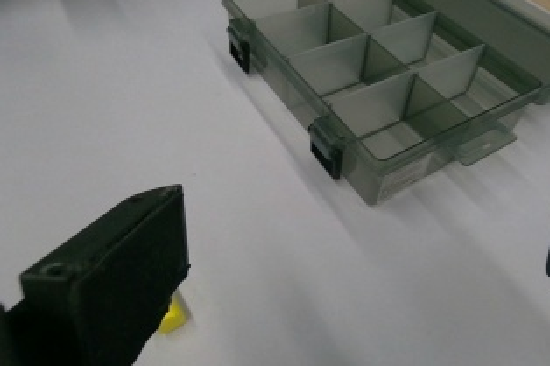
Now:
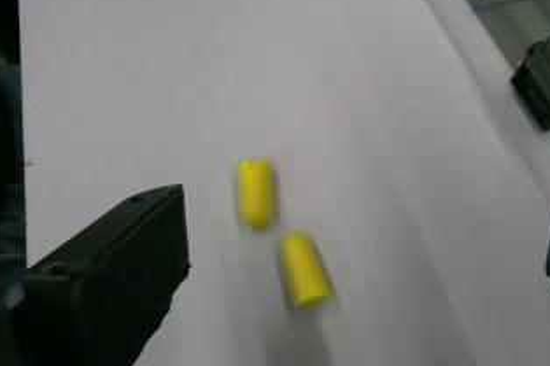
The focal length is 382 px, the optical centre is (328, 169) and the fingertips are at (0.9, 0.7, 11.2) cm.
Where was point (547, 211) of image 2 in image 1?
[348, 238]
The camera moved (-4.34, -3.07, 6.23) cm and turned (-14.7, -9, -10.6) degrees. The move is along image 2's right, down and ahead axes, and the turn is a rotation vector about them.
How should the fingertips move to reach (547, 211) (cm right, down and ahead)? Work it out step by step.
In image 1: (348, 238)
Lens distortion: small
With the camera's turn undone = (348, 238) rotated by (14.7, 9, 10.6) degrees = (404, 148)
Disparity in x = 404 − 547 = -143 px
Pixels from centre = 404 − 328 = 76 px
Depth = (focal length × move right − pixels from centre × move ahead) / disparity = (382 × (-4.34) − 76 × 6.23) / (-143) = (-1657.88 − 473.48) / (-143) = -2131.36 / (-143) = 14.9 cm
Right of the camera = (x − centre x) × depth / focal length = (547 − 328) × 14.9 / 382 = 8.5 cm
Down from the camera = (y − centre y) × depth / focal length = (211 − 169) × 14.9 / 382 = 1.6 cm
Offset = (right, down, depth) − fingertips = (8.5, 1.6, 14.9) − (0.9, 0.7, 11.2) = (7.6, 0.9, 3.7) cm
Is that point where the fingertips would close? no
